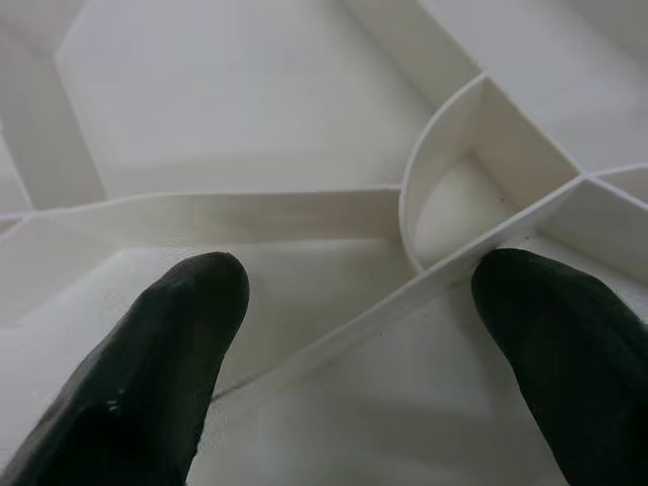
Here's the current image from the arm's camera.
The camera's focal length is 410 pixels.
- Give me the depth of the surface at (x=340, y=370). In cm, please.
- Approx. 10.5 centimeters
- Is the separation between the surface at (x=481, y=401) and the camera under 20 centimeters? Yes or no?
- Yes
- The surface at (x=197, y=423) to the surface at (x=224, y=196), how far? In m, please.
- Approx. 0.052 meters
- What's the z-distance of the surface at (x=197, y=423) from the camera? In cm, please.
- Approx. 7.4 centimeters
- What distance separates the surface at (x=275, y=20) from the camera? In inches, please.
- Approx. 6.0 inches
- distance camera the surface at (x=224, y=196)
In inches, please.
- Approx. 4.0 inches
